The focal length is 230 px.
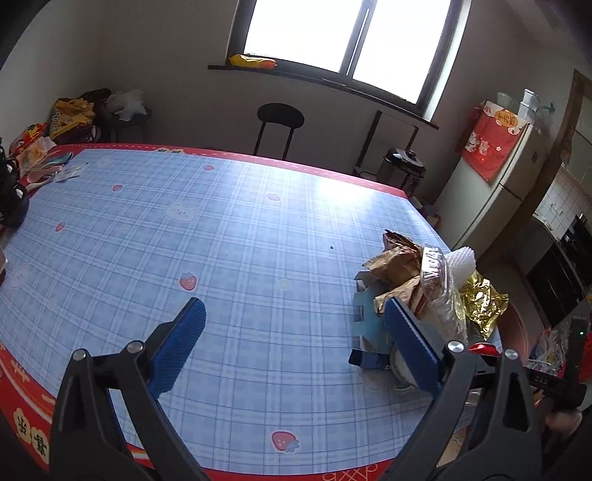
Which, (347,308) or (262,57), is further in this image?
(262,57)

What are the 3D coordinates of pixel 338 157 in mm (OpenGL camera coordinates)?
(288, 545, -1466)

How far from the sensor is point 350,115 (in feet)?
4.112

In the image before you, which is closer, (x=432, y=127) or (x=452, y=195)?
(x=432, y=127)

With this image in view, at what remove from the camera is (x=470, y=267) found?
34.0cm

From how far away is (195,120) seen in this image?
1.105m

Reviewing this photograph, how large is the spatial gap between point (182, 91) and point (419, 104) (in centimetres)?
164.0

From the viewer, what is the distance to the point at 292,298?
30.8 cm

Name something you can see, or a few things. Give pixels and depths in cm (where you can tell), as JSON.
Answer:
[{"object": "table", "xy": [185, 222], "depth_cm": 35.9}, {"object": "fridge", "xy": [496, 185]}, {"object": "black stool", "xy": [281, 118], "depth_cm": 105.0}]

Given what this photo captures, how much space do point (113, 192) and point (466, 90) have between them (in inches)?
81.79

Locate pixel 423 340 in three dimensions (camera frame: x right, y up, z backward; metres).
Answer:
(0.051, -0.041, -0.074)

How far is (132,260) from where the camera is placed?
27.7 centimetres

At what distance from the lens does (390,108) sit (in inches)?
48.46

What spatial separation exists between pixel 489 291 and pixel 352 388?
34.2 cm

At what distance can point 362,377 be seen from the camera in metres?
0.240

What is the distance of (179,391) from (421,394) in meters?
0.308

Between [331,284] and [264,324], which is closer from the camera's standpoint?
[264,324]

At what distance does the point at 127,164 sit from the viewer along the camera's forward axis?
443 mm
